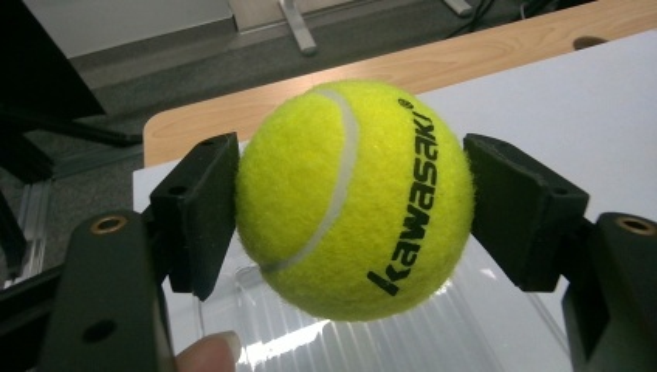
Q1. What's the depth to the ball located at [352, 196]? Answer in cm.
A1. Roughly 8.1 cm.

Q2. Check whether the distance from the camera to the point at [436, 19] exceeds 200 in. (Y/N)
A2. N

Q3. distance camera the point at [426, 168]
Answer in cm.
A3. Depth: 8.5 cm.

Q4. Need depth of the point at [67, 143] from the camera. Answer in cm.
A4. Close to 128.0 cm.

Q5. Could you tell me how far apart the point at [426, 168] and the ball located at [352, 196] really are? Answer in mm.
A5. Roughly 21 mm in a straight line.

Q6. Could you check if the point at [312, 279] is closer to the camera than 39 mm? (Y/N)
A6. N

